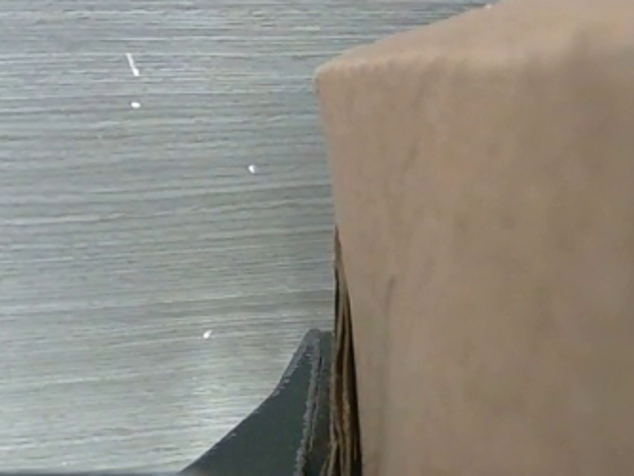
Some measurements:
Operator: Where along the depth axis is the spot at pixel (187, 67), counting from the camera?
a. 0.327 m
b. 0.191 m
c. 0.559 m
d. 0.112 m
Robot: a. 0.327 m
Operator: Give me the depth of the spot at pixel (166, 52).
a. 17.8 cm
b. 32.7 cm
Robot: b. 32.7 cm
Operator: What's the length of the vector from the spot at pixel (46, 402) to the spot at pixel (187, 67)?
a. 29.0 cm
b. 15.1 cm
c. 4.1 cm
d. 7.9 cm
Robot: b. 15.1 cm
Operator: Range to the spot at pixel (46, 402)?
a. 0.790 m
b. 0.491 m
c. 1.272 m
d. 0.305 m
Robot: d. 0.305 m
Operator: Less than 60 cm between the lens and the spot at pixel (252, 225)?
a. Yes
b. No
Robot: a. Yes
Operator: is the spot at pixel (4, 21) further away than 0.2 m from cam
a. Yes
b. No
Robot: a. Yes
